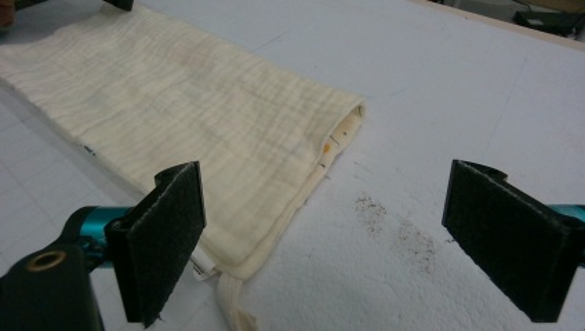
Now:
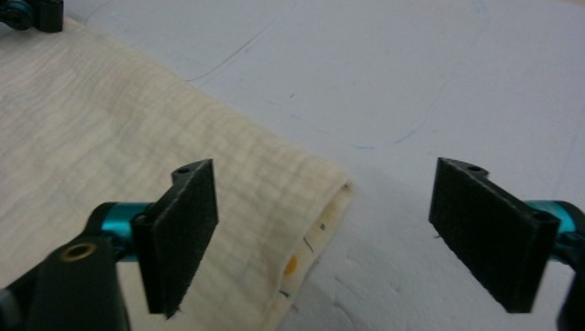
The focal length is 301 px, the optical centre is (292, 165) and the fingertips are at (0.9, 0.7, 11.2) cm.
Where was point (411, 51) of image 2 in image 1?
[398, 48]
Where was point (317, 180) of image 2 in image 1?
[344, 97]
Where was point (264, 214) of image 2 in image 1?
[308, 117]
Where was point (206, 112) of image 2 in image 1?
[261, 64]
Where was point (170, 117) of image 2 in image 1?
[234, 66]
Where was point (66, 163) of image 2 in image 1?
[154, 91]
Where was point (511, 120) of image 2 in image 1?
[468, 88]
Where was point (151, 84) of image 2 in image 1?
[218, 47]
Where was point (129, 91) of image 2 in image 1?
[200, 50]
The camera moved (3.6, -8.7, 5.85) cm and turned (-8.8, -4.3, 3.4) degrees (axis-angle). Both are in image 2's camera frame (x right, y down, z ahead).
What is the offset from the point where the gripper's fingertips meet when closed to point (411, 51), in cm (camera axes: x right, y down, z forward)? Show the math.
Match in image 1: (398, 48)
Lens distortion: small
Without the rotation = (398, 48) rotated by (8.8, 4.3, -3.4) degrees = (424, -22)
Parallax in y = -22 − 51 = -73 px
Pixels from centre = -22 − 165 = -187 px
Depth = (focal length × move down − pixels from centre × move ahead) / parallax = (301 × (-8.7) − (-187) × 5.85) / (-73) = (-2618.7 − (-1093.95)) / (-73) = -1524.75 / (-73) = 20.9 cm
Right of the camera = (x − centre x) × depth / focal length = (411 − 292) × 20.9 / 301 = 8.3 cm
Down from the camera = (y − centre y) × depth / focal length = (51 − 165) × 20.9 / 301 = -7.9 cm
Offset = (right, down, depth) − fingertips = (8.3, -7.9, 20.9) − (0.9, 0.7, 11.2) = (7.4, -8.6, 9.7) cm
Between the fingers? no
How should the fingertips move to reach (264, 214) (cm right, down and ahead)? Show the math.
Match in image 1: (308, 117)
Lens distortion: small
Without the rotation = (308, 117) rotated by (8.8, 4.3, -3.4) degrees = (327, 66)
Parallax in y = 66 − 214 = -148 px
Pixels from centre = 66 − 165 = -99 px
Depth = (focal length × move down − pixels from centre × move ahead) / parallax = (301 × (-8.7) − (-99) × 5.85) / (-148) = (-2618.7 − (-579.15)) / (-148) = -2039.55 / (-148) = 13.8 cm
Right of the camera = (x − centre x) × depth / focal length = (264 − 292) × 13.8 / 301 = -1.3 cm
Down from the camera = (y − centre y) × depth / focal length = (214 − 165) × 13.8 / 301 = 2.2 cm
Offset = (right, down, depth) − fingertips = (-1.3, 2.2, 13.8) − (0.9, 0.7, 11.2) = (-2.2, 1.5, 2.6) cm
Between the fingers? no
